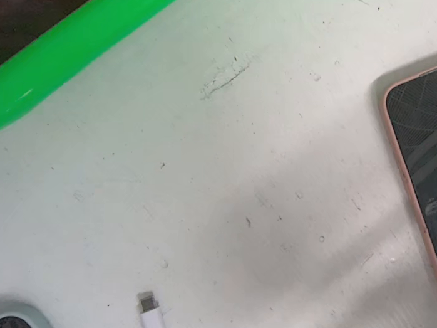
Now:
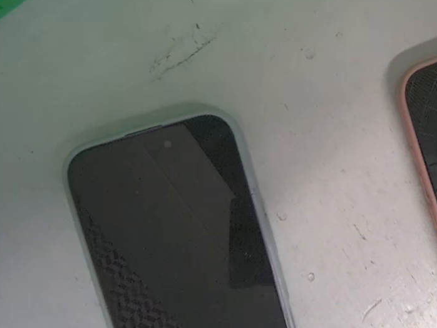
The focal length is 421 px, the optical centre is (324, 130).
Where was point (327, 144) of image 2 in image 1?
[330, 141]
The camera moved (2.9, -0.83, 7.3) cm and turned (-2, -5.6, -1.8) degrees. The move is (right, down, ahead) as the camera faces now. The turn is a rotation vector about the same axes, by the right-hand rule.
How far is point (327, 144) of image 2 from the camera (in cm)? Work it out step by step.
Same point in image 1: (330, 141)
Lens distortion: small
With the camera's turn undone = (330, 141) rotated by (2, 5.6, 1.8) degrees = (371, 127)
Shift in x = 371 - 327 = 44 px
Pixels from centre = 371 - 324 = 47 px
Depth = (focal length * move right - pixels from centre * move ahead) / shift = (421 * 2.9 - 47 * 7.3) / 44 = (1220.9 - 343.1) / 44 = 877.8 / 44 = 19.9 cm
